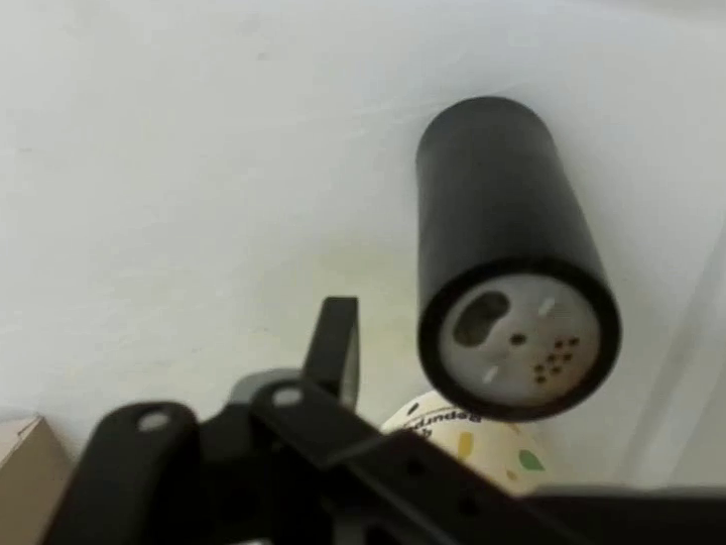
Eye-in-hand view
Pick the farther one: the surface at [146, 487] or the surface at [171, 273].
the surface at [171, 273]

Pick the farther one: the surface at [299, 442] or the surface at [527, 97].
the surface at [527, 97]

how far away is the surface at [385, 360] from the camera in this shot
251 millimeters

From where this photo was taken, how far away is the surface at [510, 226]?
138 millimeters

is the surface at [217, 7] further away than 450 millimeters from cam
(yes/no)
no

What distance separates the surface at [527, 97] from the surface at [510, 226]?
81 millimeters

